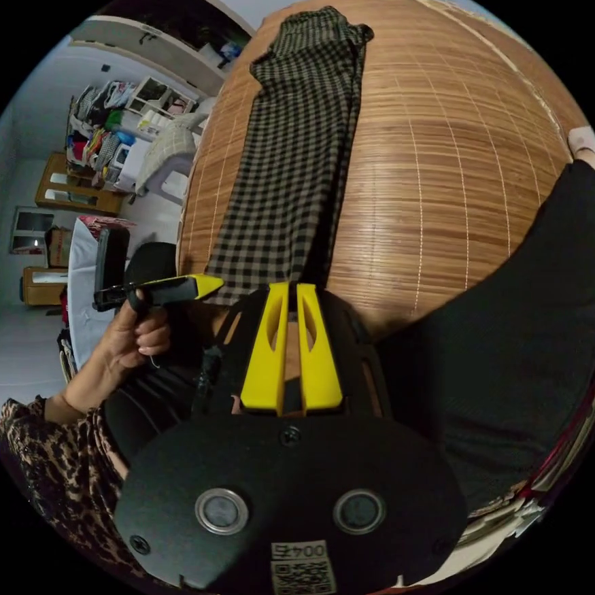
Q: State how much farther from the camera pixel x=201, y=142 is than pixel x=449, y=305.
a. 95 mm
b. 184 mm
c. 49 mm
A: b. 184 mm
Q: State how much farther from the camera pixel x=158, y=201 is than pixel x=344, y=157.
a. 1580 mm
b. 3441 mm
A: a. 1580 mm
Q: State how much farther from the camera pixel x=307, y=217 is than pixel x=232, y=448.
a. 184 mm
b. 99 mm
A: a. 184 mm
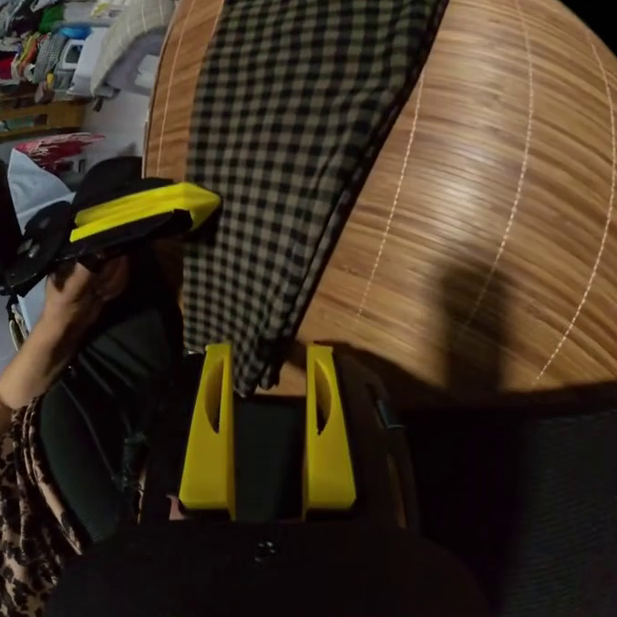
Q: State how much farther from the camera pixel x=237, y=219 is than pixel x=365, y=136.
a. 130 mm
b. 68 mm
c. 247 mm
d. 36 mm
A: b. 68 mm
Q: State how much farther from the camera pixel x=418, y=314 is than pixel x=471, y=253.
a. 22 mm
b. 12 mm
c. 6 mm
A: a. 22 mm
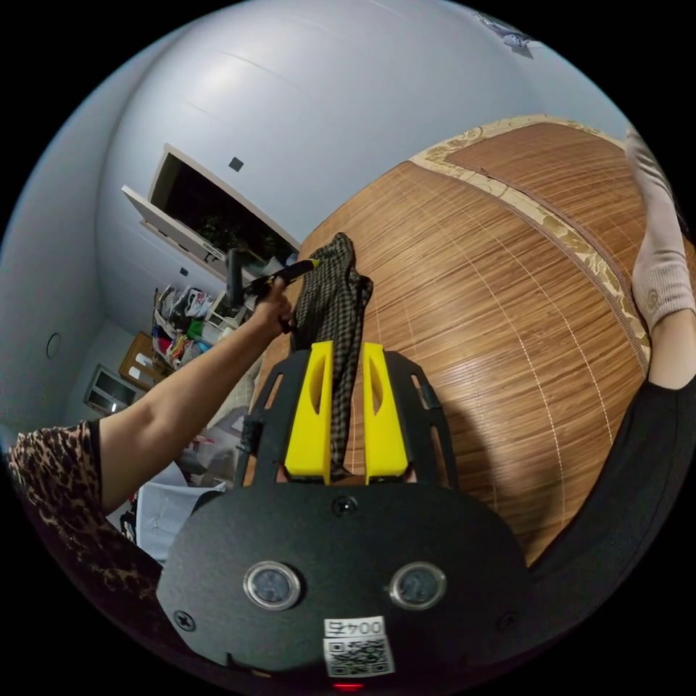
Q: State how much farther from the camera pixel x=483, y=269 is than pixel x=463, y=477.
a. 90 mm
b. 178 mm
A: a. 90 mm
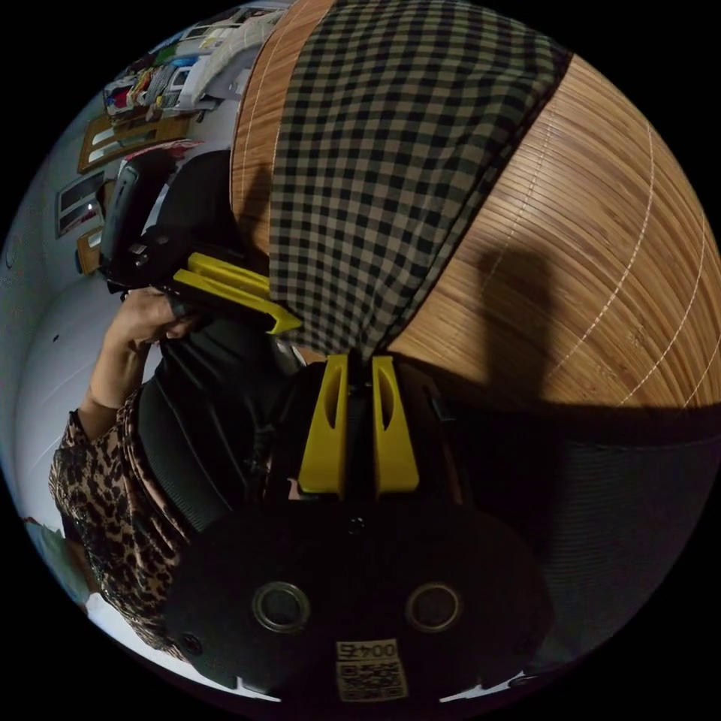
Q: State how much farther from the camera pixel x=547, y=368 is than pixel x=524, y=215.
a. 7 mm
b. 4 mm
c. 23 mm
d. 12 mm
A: c. 23 mm
